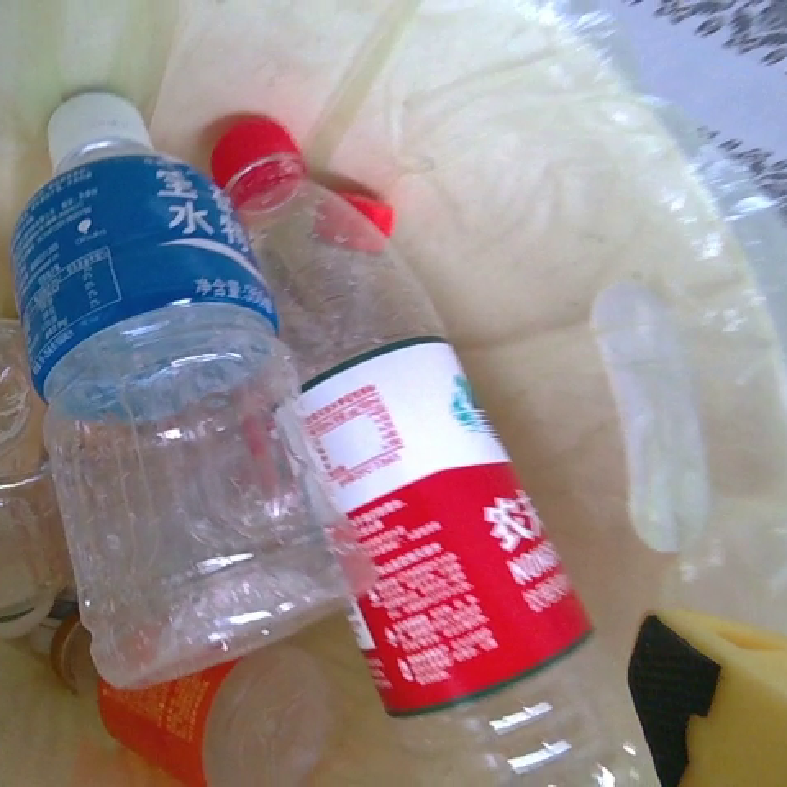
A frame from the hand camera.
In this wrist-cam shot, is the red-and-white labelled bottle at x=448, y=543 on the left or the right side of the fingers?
right
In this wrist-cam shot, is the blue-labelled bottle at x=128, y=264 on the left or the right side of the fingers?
left
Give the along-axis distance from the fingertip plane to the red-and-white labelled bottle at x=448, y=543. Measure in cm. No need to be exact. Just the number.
6
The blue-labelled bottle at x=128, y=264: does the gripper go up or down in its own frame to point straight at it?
up
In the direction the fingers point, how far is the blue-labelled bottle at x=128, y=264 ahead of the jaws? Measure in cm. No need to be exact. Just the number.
7
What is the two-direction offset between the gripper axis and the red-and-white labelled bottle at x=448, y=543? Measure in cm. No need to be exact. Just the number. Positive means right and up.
[3, -3]
